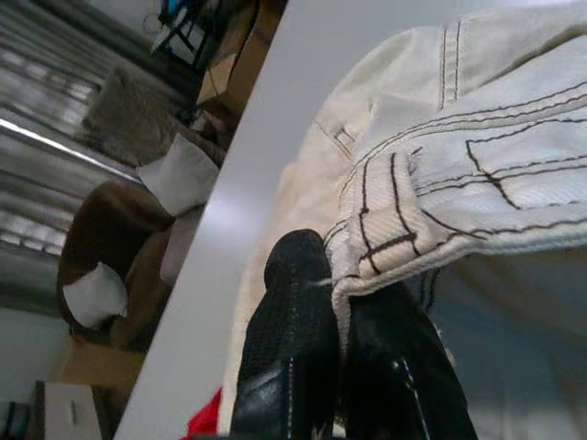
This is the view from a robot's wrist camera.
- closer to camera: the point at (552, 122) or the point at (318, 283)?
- the point at (318, 283)
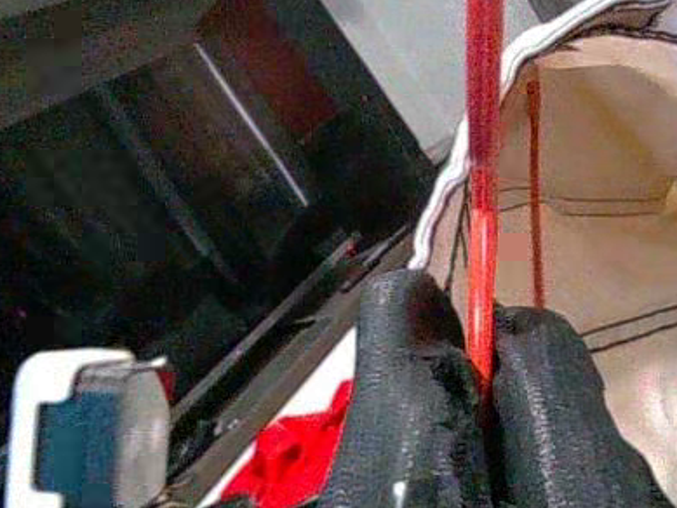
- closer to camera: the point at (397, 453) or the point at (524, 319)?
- the point at (397, 453)
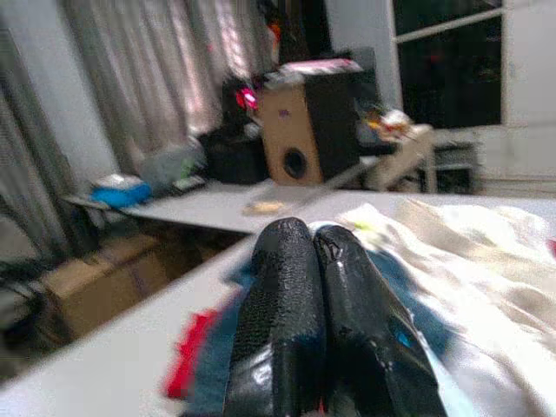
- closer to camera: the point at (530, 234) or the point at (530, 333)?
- the point at (530, 333)
